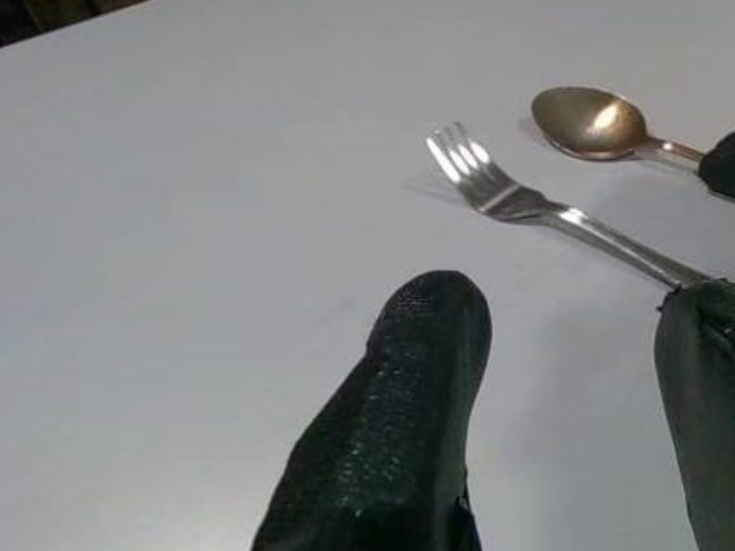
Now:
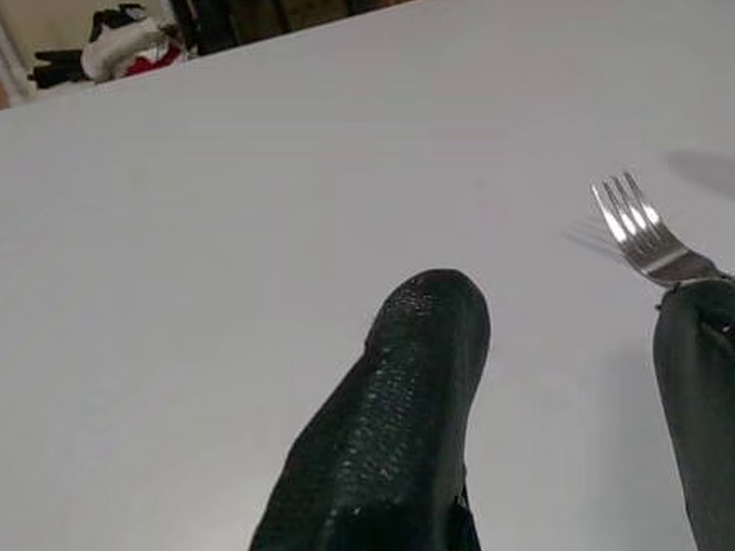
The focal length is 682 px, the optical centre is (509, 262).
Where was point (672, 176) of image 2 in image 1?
[504, 122]
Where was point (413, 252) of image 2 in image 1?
[264, 222]
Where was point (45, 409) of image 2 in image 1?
out of view
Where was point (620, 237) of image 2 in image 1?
[456, 181]
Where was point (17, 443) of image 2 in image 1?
out of view
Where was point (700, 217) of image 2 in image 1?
[531, 157]
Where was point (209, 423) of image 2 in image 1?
[75, 411]
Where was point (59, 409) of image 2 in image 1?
out of view
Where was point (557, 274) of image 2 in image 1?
[405, 224]
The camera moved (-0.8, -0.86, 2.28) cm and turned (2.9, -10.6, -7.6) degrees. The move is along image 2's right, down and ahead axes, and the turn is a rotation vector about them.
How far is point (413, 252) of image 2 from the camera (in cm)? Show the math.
Same point in image 1: (264, 222)
Lens distortion: small
Corrected for the turn = (264, 222) rotated by (-2.9, 10.6, 7.6) degrees = (404, 235)
Parallax in y = 235 - 252 = -17 px
Pixels from centre = 235 - 262 = -27 px
Depth = (focal length * move down - pixels from centre * move ahead) / parallax = (682 * (-0.86) - (-27) * 2.28) / (-17) = (-586.52 - (-61.56)) / (-17) = -524.96 / (-17) = 30.9 cm
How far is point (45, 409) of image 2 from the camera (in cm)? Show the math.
Same point in image 1: out of view, so can't triangulate
Depth ≈ 24.9 cm
